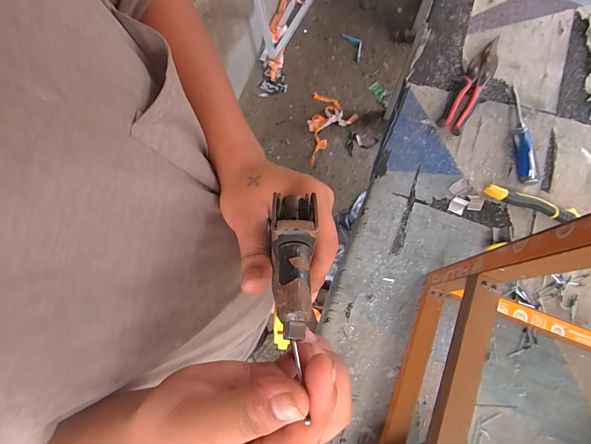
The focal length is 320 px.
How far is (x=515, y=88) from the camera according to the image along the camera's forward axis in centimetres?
59.9

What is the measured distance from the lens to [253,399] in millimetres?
143

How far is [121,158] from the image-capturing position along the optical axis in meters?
0.178

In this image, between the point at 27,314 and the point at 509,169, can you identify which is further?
the point at 509,169

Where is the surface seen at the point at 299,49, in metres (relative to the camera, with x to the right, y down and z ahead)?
(0.019, -0.880, 1.611)

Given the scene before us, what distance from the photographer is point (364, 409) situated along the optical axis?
0.453 metres

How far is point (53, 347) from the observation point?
0.161 meters

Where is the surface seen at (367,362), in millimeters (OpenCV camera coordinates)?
(106, 207, 468)

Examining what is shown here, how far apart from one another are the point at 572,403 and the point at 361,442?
304 mm

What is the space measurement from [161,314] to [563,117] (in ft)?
2.397

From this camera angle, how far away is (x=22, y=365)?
0.151 meters

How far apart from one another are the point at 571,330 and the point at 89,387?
1.895ft

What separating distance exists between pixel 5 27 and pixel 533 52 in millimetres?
807

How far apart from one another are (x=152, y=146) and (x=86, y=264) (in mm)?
78

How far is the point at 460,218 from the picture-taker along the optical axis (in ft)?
1.731

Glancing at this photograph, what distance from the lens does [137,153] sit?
0.609ft

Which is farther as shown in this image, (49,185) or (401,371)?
(401,371)

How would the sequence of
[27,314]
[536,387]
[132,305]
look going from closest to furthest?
[27,314]
[132,305]
[536,387]

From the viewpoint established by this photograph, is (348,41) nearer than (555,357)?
No

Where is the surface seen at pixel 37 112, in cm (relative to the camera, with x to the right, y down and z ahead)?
(-11.6, -4.9, 14.3)

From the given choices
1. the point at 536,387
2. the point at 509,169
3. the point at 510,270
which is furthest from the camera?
the point at 509,169

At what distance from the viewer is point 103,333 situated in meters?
0.183

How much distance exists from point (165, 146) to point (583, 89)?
2.495ft
